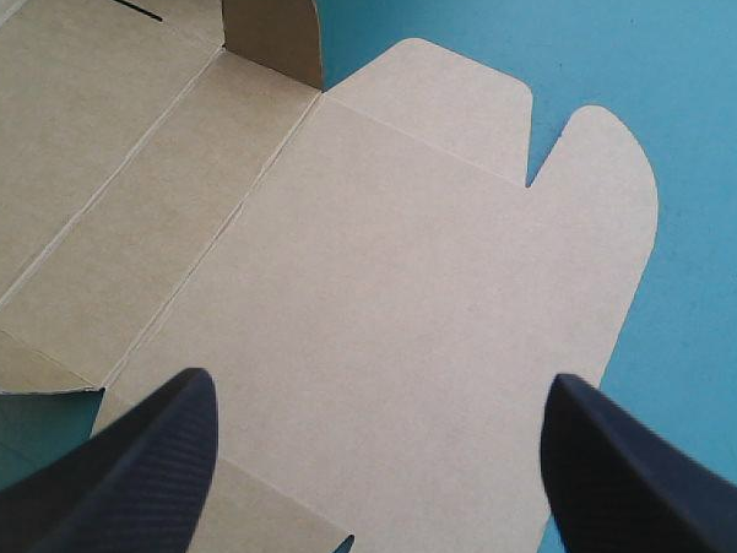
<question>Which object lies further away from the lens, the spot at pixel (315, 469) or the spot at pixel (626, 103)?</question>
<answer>the spot at pixel (626, 103)</answer>
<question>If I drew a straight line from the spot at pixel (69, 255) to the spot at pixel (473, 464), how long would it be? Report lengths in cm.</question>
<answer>about 31 cm</answer>
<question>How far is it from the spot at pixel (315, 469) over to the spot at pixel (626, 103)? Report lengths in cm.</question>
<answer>about 38 cm</answer>
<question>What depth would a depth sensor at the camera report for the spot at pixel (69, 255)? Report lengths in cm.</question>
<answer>about 42 cm</answer>
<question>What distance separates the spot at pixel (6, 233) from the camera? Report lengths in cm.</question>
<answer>about 43 cm</answer>
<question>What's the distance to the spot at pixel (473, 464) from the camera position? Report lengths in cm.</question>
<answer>about 38 cm</answer>
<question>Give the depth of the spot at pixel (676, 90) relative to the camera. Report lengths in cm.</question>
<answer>about 51 cm</answer>
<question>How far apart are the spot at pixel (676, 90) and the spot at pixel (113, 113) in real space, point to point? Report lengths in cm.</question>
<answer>about 46 cm</answer>
